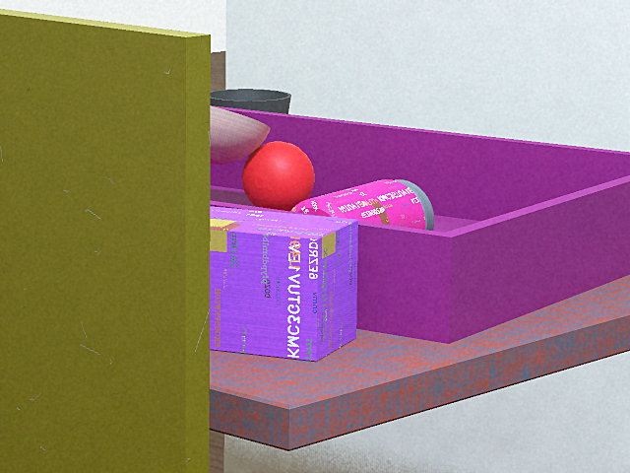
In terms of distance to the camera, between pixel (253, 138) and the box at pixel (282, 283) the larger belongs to pixel (253, 138).
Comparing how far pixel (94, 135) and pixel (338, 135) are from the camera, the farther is pixel (338, 135).
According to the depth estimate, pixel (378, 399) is 5 ft from the camera.
